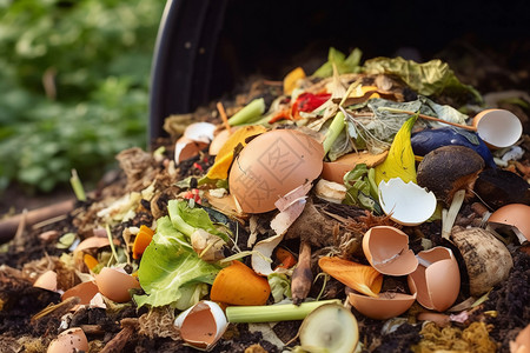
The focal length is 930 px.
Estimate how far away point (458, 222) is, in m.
0.643
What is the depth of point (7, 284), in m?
0.732
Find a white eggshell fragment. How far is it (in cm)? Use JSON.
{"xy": [406, 201], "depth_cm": 64.0}
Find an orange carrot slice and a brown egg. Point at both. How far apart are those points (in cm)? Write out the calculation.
Orange carrot slice: pixel (353, 274), depth ≈ 60.6 cm
Brown egg: pixel (273, 168), depth ≈ 63.7 cm
Gap in the image plane ≈ 8.6 cm
Depth gap = 63.7 - 60.6 = 3.1 cm
Distance = sqrt(gap in the image plane^2 + depth gap^2) = sqrt(8.6^2 + 3.1^2) = 9.1 cm
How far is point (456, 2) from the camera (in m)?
0.928
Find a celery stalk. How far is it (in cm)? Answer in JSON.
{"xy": [273, 312], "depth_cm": 60.8}
